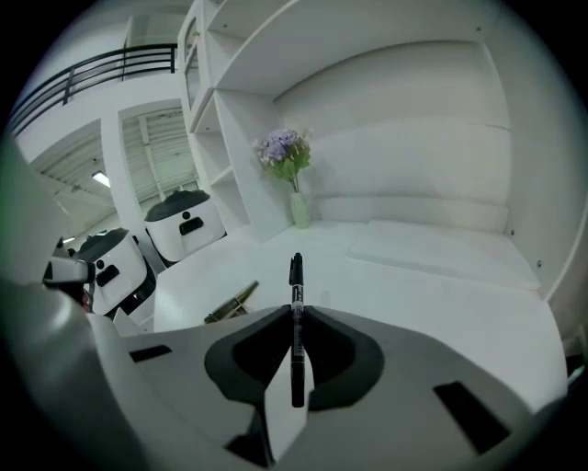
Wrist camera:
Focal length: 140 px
is the surface at (268, 129) closer than 60 cm to the camera

Yes

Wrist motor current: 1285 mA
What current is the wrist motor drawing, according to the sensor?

The wrist motor is drawing 1285 mA.

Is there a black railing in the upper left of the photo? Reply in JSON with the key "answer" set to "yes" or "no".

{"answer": "yes"}

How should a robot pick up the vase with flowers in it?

Grip the vase gently around its body and keep it upright so it doesn't tip over.

How far off is the surface at (228, 313) from the black pen near (297, 303)?

13.7 cm

What's the camera depth reading for the spot near (230, 303)?

20.1 cm

is the camera less than 4.8 cm away from the black pen near (297, 303)

No

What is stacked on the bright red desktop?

The desktop is white, not red.

